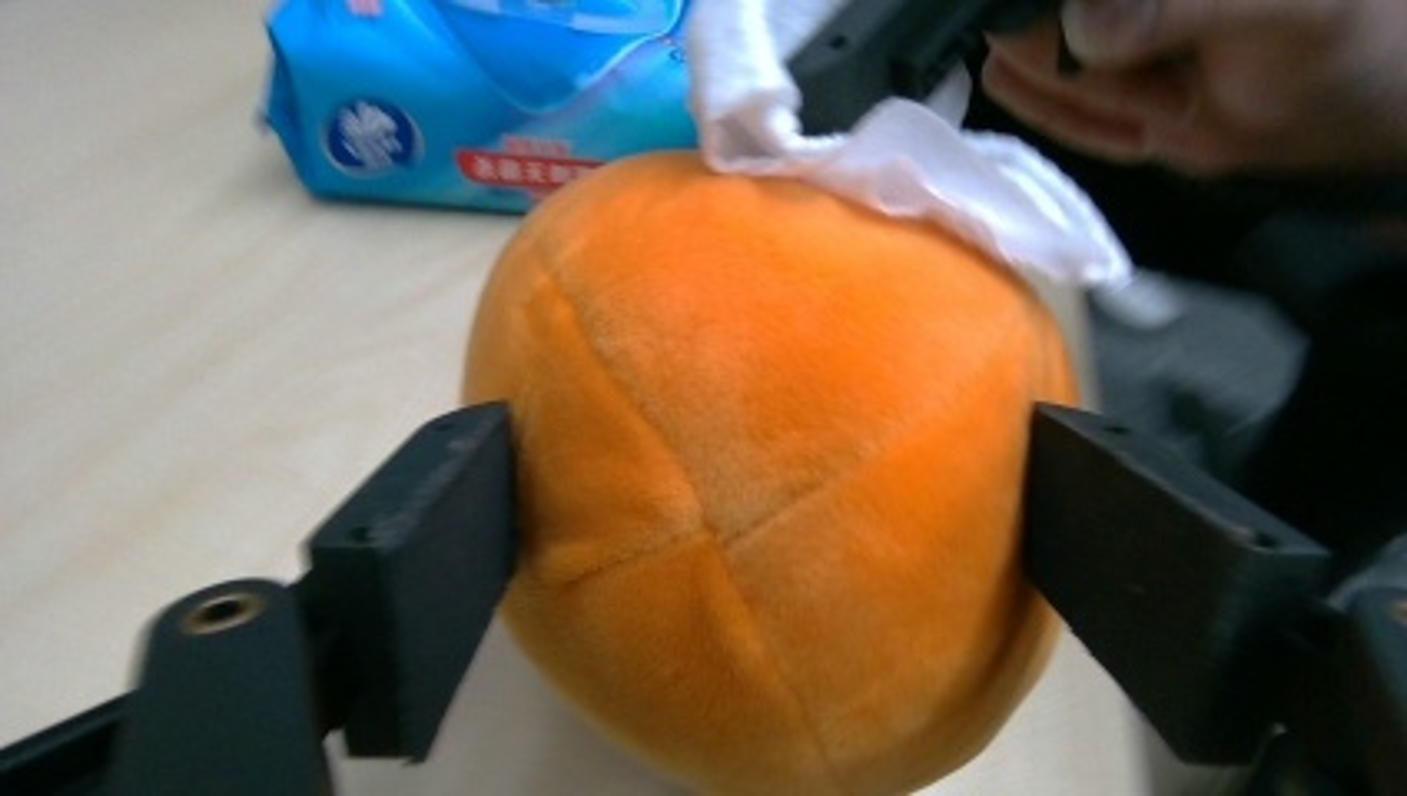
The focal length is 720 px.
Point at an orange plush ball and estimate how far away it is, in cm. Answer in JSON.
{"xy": [768, 363], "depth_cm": 7.8}
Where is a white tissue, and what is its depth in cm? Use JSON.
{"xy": [934, 174], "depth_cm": 10.1}
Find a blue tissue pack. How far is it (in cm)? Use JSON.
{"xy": [452, 104], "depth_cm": 26.8}
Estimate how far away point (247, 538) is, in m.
0.19
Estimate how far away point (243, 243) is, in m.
0.27
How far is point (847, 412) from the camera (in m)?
0.08
